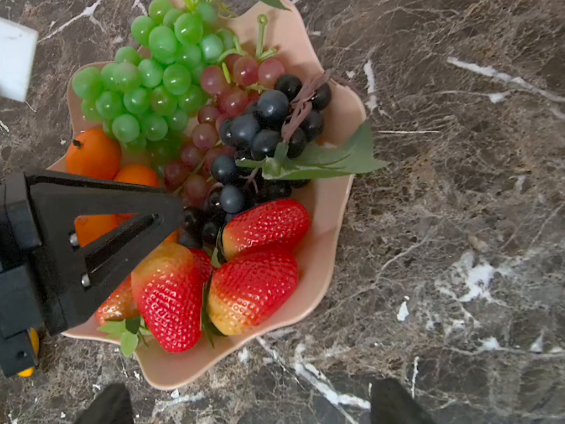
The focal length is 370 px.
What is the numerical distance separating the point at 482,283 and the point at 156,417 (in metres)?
0.243

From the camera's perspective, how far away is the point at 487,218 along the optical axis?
24.3cm

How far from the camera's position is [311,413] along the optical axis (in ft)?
0.826

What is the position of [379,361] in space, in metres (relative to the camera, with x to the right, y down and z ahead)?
(0.060, 0.087, 0.246)

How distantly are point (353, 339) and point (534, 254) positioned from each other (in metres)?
0.117

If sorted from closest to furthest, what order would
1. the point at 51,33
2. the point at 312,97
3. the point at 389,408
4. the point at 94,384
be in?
1. the point at 389,408
2. the point at 312,97
3. the point at 94,384
4. the point at 51,33

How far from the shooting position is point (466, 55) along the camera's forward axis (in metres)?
0.265

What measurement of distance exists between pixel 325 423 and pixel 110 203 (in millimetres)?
184

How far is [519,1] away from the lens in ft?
0.860

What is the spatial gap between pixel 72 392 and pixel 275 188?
241 millimetres

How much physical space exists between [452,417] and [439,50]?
8.81 inches

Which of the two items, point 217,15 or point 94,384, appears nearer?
point 217,15

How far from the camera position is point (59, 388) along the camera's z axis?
1.025 feet

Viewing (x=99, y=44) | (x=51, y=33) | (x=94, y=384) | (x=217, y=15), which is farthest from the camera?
(x=51, y=33)

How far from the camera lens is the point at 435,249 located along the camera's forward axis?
9.78 inches

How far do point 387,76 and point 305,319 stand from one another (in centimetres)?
17.6

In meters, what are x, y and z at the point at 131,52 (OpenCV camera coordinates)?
(-0.109, -0.108, 0.254)

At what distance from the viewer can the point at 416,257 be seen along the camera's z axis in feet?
0.823

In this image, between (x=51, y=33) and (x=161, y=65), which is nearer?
(x=161, y=65)

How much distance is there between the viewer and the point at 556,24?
253mm

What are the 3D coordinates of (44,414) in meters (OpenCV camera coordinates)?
(-0.204, 0.161, 0.312)

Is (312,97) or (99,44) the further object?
(99,44)

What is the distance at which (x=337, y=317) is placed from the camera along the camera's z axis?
258 millimetres
